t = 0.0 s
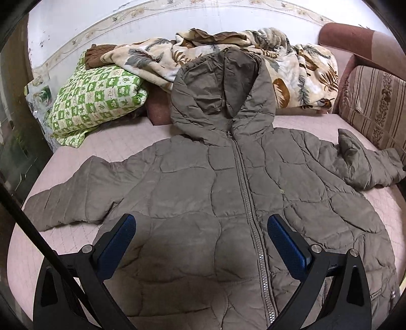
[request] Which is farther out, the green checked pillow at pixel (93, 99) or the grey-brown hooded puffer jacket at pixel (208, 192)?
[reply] The green checked pillow
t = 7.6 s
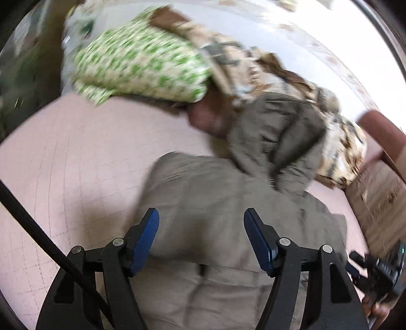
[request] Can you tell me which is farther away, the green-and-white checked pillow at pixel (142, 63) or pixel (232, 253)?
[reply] The green-and-white checked pillow at pixel (142, 63)
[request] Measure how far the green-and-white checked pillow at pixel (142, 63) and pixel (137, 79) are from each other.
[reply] ~2.0 in
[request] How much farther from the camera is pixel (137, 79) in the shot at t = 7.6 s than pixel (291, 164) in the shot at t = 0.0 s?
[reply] 3.3 in
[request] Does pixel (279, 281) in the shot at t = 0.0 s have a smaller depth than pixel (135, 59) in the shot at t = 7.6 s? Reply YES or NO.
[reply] YES
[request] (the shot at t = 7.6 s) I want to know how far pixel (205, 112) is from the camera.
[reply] ~19.0 in
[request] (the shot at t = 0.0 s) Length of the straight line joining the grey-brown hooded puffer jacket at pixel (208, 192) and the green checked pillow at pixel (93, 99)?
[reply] ~19.0 in
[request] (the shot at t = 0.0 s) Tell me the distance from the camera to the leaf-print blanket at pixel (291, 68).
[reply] ~16.7 in
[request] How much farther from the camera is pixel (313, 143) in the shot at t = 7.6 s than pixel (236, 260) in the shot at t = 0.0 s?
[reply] 7.4 in
